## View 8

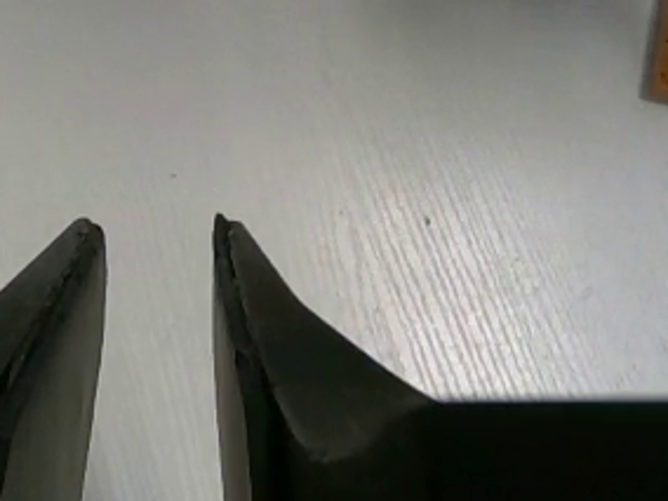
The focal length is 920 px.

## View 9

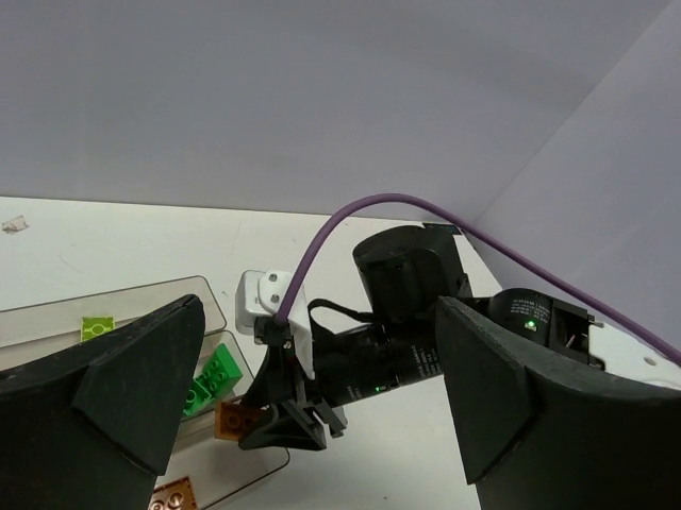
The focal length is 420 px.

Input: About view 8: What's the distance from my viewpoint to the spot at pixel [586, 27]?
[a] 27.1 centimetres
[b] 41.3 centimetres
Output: b
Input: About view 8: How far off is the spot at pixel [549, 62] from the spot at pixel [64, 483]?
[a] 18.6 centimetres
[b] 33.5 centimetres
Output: b
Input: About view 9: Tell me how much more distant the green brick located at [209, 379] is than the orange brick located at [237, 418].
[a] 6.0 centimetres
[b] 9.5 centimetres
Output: b
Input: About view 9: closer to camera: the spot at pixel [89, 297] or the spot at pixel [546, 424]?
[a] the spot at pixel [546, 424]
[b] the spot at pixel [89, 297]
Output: a
